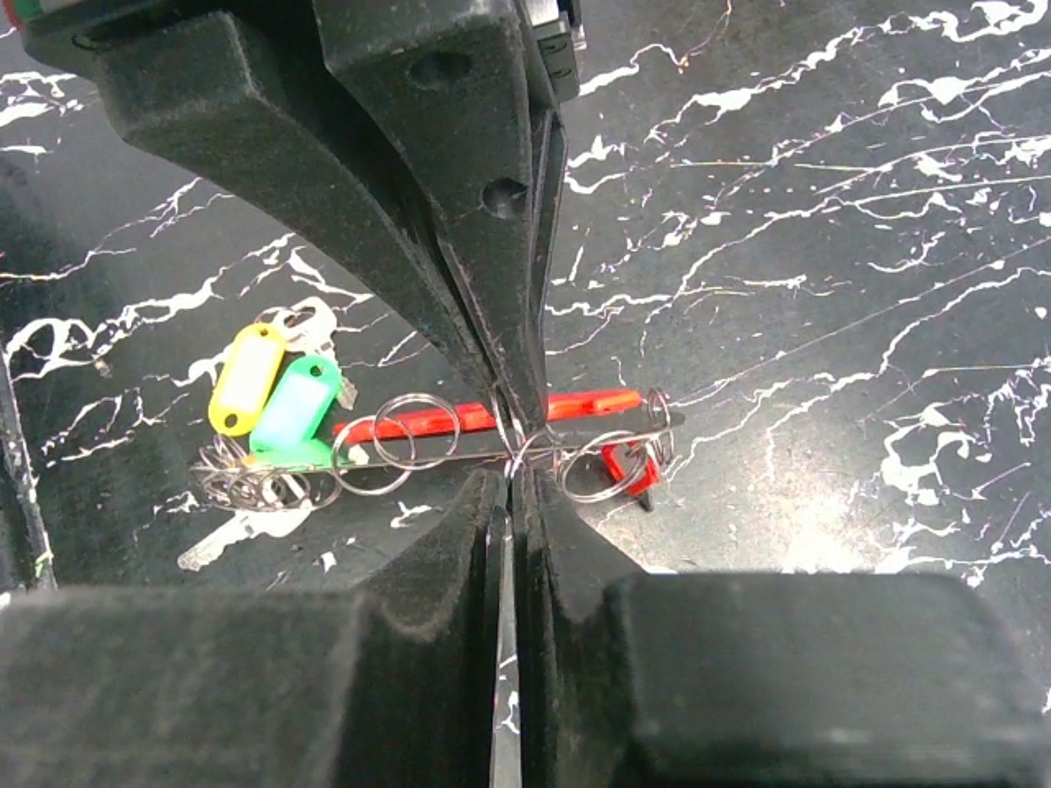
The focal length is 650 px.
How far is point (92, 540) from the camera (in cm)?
24.5
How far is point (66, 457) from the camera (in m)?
0.255
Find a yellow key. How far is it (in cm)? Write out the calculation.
Location: (253, 360)
Edges: (225, 433), (268, 323)
Size in the image = sqrt((268 - 225)^2 + (433 - 323)^2) = 118 px
Real size ≈ 4.9 cm
Depth = focal length * real size / size in the image = 650 * 4.9 / 118 = 27.0 cm
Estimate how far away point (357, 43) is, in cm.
7.4
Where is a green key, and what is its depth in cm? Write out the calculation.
Location: (307, 386)
Edges: (274, 448), (324, 358)
Size in the image = sqrt((324 - 274)^2 + (448 - 358)^2) = 103 px
Real size ≈ 4.1 cm
Depth = focal length * real size / size in the image = 650 * 4.1 / 103 = 25.9 cm
